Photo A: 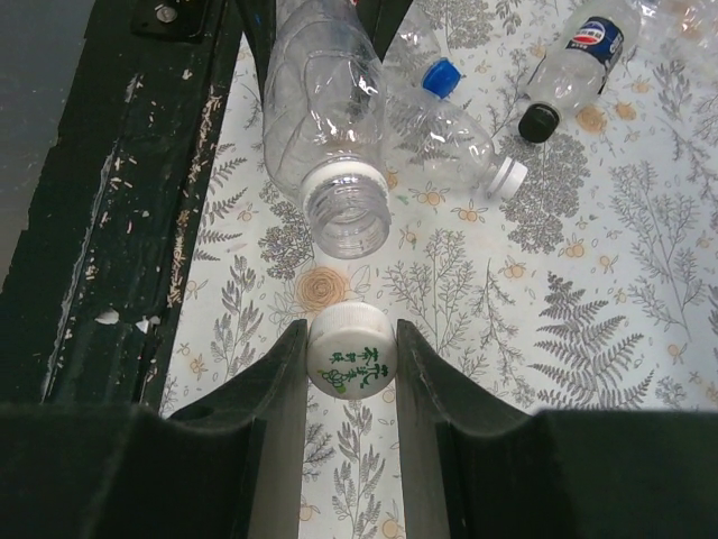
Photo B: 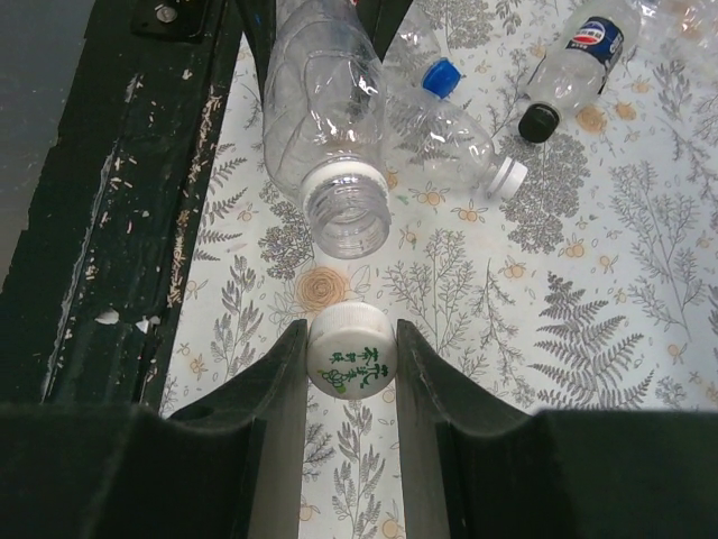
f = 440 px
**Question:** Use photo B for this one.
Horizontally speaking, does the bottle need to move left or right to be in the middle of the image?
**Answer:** Left.

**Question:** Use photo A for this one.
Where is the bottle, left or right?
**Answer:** Right.

